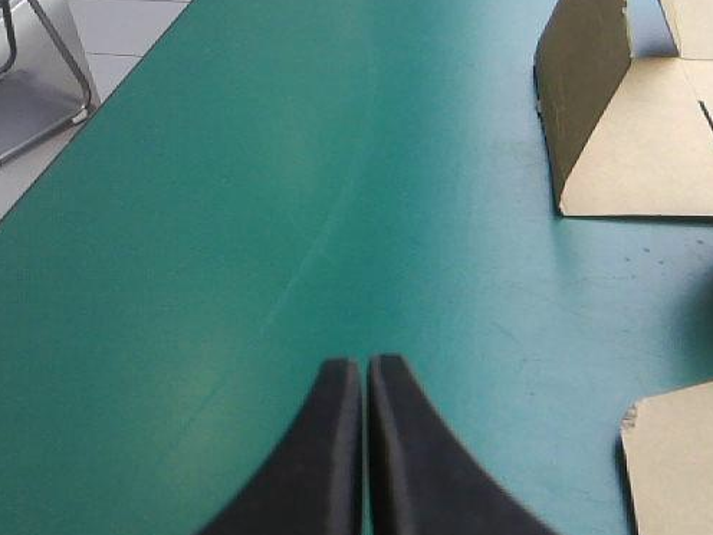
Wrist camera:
1. How far is the box at <650, 127> from me, looking through this camera in cm?
46
2. How far is the point at <503, 197> from me, looking through this camera in cm?
42
3. How far is the point at <424, 366> from me, looking through this camera in cm?
33
4. How far is the point at <299, 445> from me, looking through this camera in cm?
9
5. How far is the point at <158, 357> from me, looking through this camera in cm?
35
